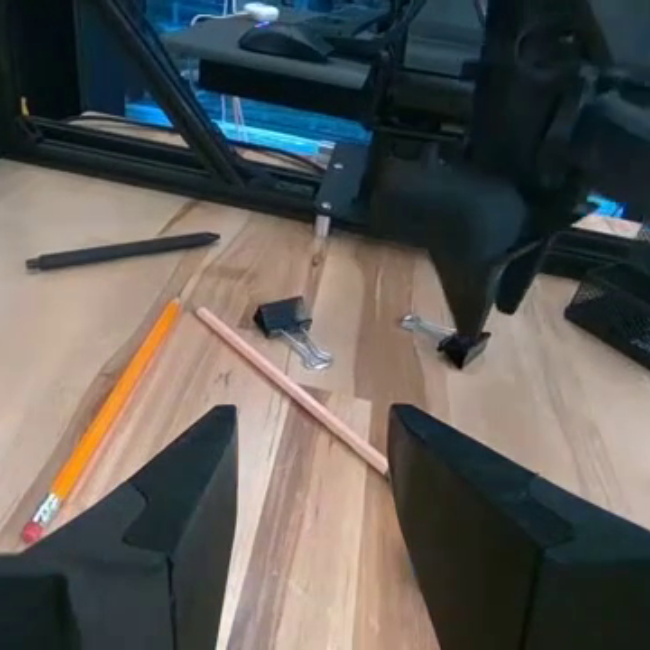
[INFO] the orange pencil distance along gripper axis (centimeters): 16.6
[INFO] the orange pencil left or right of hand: left
